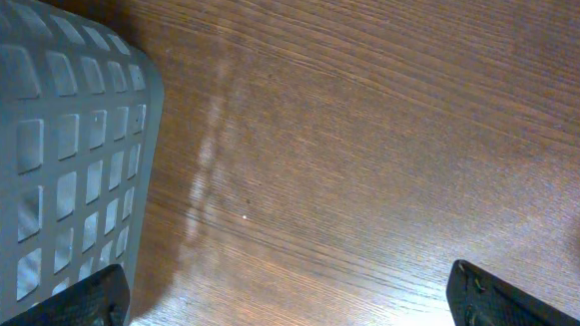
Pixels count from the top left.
What distance separates the spot at pixel [107, 312] from the camera? Answer in centimeters. Number only.

8.4

I'm trying to figure out if the spot at pixel [334, 121] or the spot at pixel [86, 205] is closer to the camera. Which?

spot at pixel [86, 205]

Compute the depth of the spot at pixel [96, 126] in camera coordinates. Answer in centimeters. Number only.

18.6

Need to know the nearer one: the spot at pixel [522, 318] or the spot at pixel [435, 178].

spot at pixel [522, 318]

From where this photo was taken, how far away is the spot at pixel [564, 71]? Answer in centimeters. Number only.

22.0

What is the true 3D distance from the spot at pixel [435, 178] to the spot at pixel [564, 71]? Answer in centimeters. Number only.

11.0

